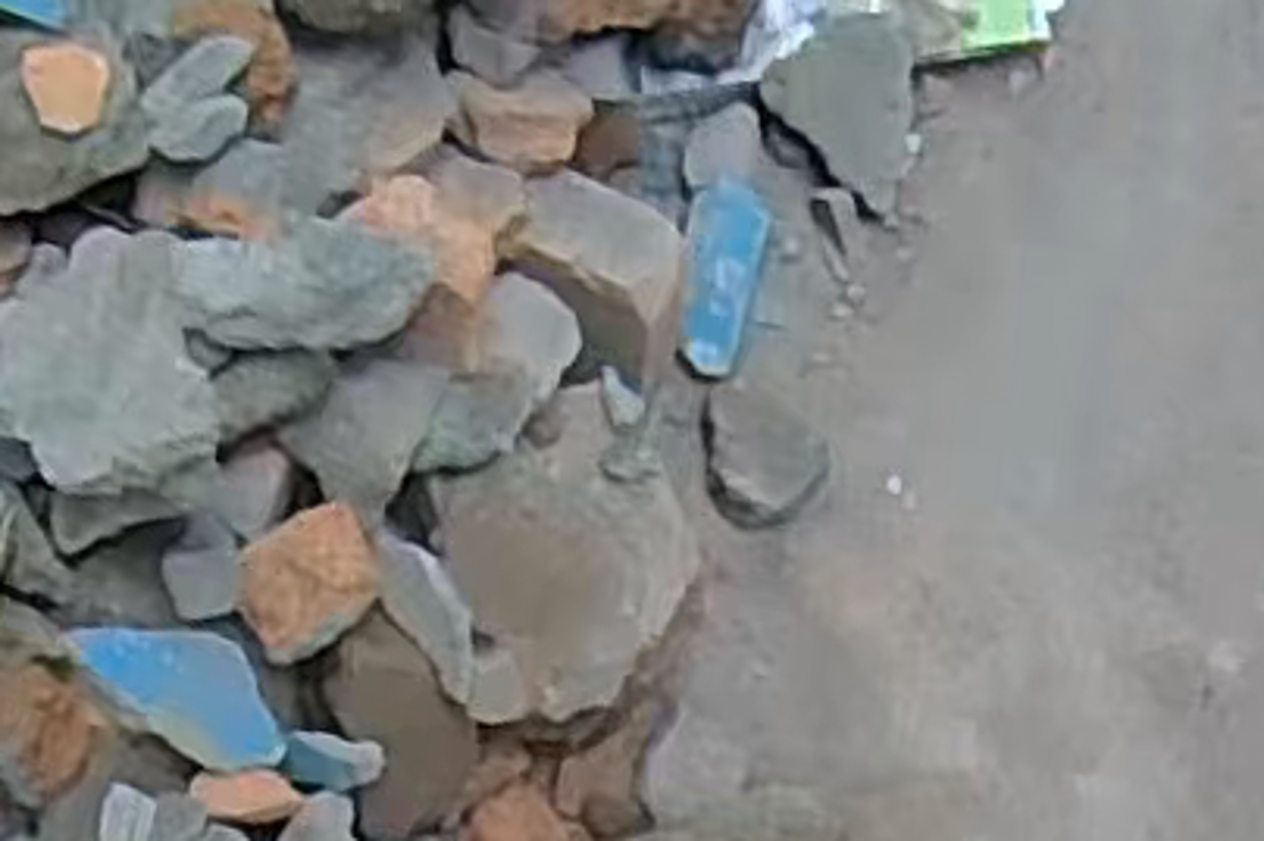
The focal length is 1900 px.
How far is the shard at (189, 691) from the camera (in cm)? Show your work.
Opposite edges: (73, 629), (275, 768)
Physical span: about 9.2 cm
Span in pixels = sqrt((275 - 73)^2 + (768 - 629)^2) = 245 px
Distance from the camera = focal length * physical span / span in pixels = 1900 * 9.2 / 245 = 71.3 cm
